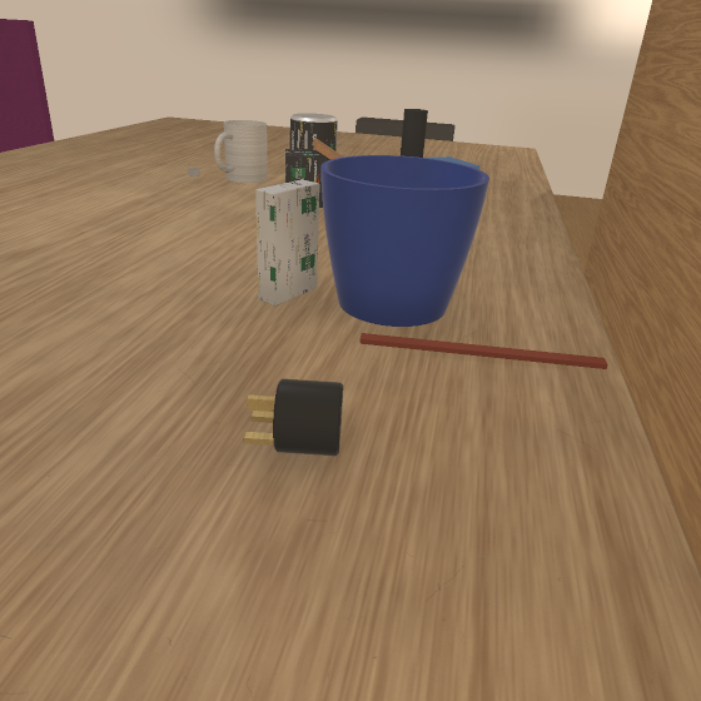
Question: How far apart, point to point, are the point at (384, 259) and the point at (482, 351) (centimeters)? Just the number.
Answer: 10.7

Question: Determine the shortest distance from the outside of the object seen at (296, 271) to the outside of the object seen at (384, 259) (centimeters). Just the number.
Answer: 0.9

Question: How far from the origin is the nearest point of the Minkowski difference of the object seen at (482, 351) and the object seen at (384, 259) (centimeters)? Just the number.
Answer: 2.6

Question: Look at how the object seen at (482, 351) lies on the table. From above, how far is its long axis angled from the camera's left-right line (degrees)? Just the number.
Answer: 7

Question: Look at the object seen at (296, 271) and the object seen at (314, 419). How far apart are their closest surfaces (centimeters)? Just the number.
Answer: 18.9

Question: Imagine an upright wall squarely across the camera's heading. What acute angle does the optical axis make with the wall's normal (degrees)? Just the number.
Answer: 28

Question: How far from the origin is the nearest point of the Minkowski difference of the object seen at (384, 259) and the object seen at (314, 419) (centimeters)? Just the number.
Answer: 15.3

